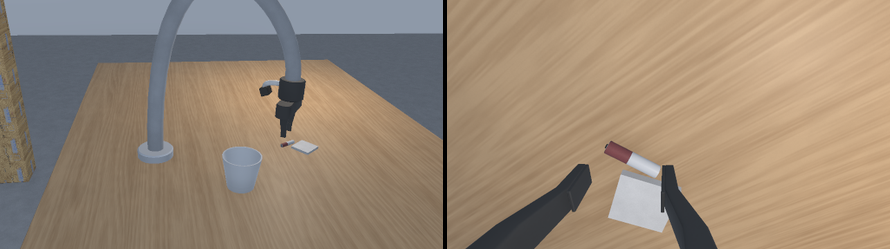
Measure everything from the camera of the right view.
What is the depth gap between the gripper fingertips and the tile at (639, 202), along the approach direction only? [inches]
about 1.0 inches
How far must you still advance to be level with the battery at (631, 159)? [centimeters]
about 2.3 centimeters
